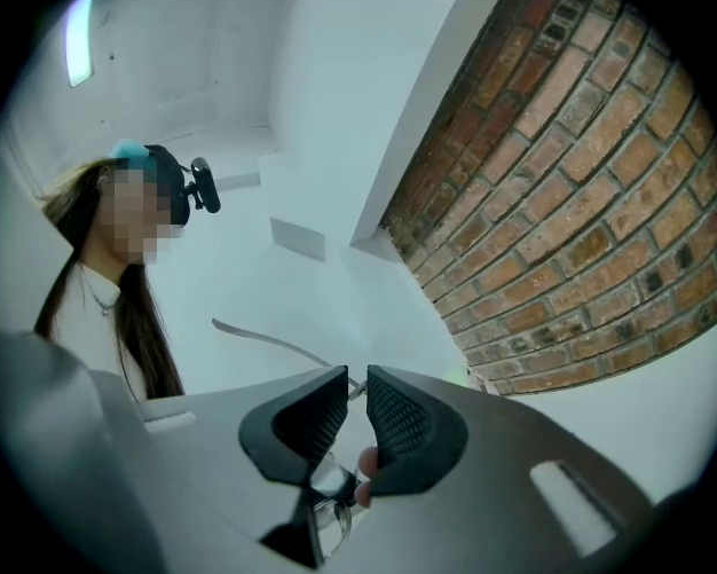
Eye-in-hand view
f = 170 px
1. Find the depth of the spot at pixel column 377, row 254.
Roughly 60.0 cm
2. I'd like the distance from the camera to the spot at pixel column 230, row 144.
Roughly 86.3 cm
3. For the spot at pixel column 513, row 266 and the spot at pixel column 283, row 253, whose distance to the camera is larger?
The spot at pixel column 283, row 253
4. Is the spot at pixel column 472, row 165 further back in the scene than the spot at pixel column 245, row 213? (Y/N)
N
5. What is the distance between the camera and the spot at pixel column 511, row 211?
Roughly 26.4 cm
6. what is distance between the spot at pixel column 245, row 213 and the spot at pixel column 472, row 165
Roughly 96.0 cm
